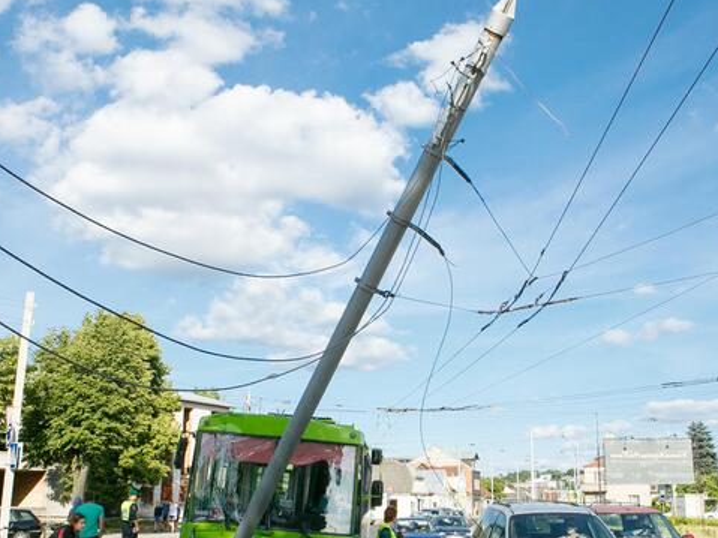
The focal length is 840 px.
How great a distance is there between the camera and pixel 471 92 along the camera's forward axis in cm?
905

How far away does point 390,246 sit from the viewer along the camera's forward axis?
9.82 metres

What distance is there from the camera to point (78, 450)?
43.2 m

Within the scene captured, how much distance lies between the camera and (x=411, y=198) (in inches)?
378

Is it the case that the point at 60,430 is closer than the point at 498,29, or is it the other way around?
the point at 498,29

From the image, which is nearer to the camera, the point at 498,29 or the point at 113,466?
the point at 498,29

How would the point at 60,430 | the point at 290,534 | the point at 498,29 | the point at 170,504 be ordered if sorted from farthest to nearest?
1. the point at 170,504
2. the point at 60,430
3. the point at 290,534
4. the point at 498,29

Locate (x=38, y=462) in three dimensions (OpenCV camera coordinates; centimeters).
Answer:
(-1703, 1027, 4393)

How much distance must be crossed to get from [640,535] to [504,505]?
3.56 metres

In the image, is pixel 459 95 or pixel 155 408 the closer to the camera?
pixel 459 95

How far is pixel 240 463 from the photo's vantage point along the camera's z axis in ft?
37.8

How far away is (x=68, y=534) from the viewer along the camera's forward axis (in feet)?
35.7

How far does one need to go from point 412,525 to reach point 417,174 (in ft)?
70.9

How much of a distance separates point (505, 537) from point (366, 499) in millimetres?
2147

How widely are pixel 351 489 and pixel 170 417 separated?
39.6 metres

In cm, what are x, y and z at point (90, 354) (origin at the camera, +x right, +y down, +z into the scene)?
(-1454, 463, 4502)

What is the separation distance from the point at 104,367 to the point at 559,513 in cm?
3680

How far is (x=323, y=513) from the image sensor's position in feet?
37.1

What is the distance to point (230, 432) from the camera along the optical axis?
1179 cm

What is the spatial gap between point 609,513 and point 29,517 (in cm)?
2624

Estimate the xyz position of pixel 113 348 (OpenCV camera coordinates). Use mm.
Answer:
(-13572, 4390, 45884)

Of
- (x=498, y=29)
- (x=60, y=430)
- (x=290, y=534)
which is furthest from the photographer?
(x=60, y=430)

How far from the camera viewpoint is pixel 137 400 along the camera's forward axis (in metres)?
45.1
